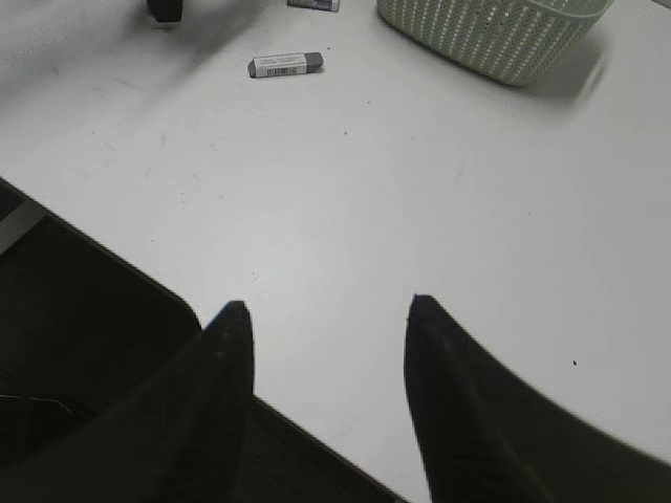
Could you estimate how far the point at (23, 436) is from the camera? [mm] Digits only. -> 843
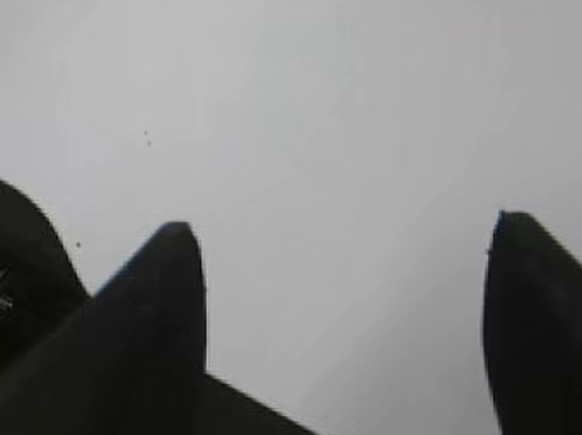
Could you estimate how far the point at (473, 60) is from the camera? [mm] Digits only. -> 327
